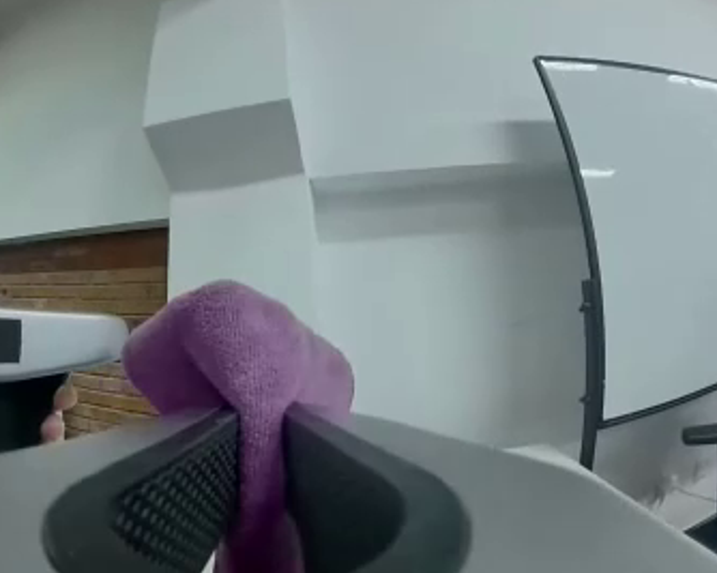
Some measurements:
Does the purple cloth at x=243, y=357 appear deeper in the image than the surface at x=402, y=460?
Yes
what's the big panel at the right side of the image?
a whiteboard with a dark frame
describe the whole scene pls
A dark two-jawed gripper is pinching a purple cloth in the foreground. Behind it are pale walls with boxy ledges, a patch of brown brick on the left and a dark-framed whiteboard on the right. Part of a white and black device and some fingertips show at the left edge.
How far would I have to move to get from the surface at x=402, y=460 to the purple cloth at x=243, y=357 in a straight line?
Straight line: 0.056m.
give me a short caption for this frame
Gripper holding a purple cloth
